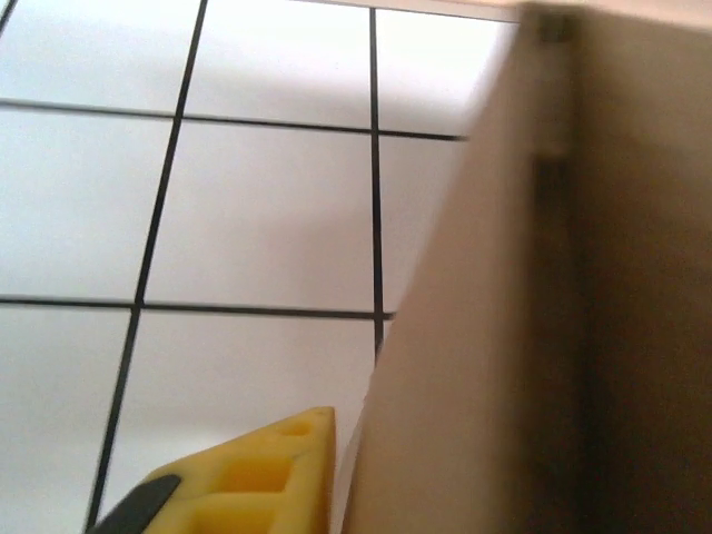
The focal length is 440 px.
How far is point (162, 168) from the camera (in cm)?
20.7
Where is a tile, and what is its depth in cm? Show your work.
Location: (257, 210)
Edges: (165, 211), (370, 222)
Size in pixels = sqrt((370 - 165)**2 + (222 - 211)**2) = 205 px
Real size ~ 9.4 cm
Distance from the camera = focal length * real size / size in pixels = 440 * 9.4 / 205 = 20.2 cm
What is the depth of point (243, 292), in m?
0.187
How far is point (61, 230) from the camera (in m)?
0.189
